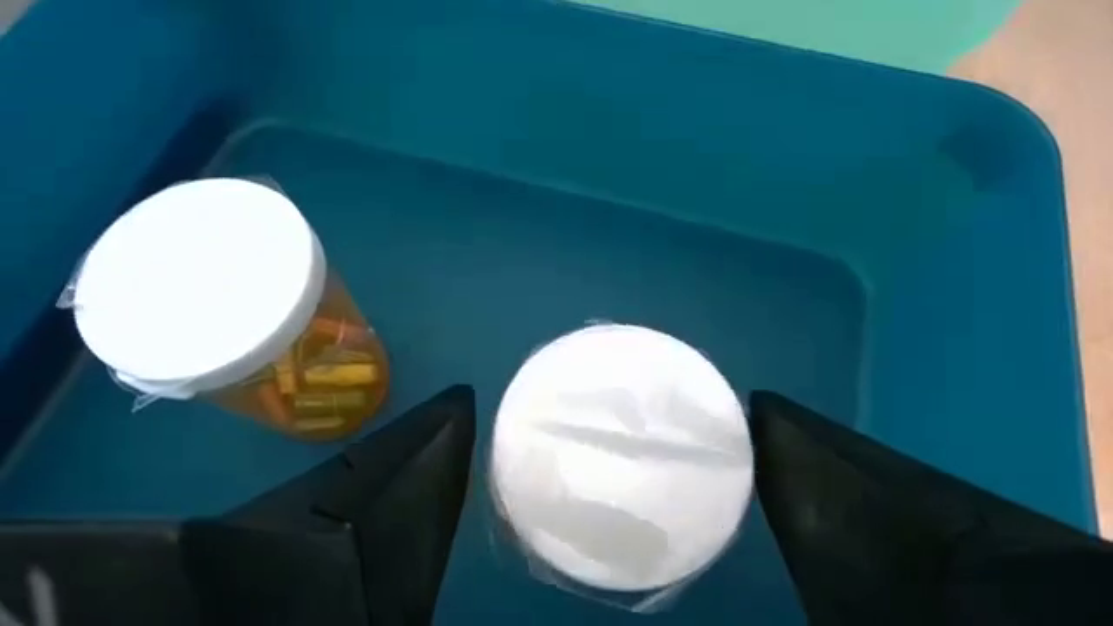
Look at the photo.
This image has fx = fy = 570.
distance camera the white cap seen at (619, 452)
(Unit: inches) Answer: 4 in
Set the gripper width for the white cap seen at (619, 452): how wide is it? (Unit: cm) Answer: 4 cm
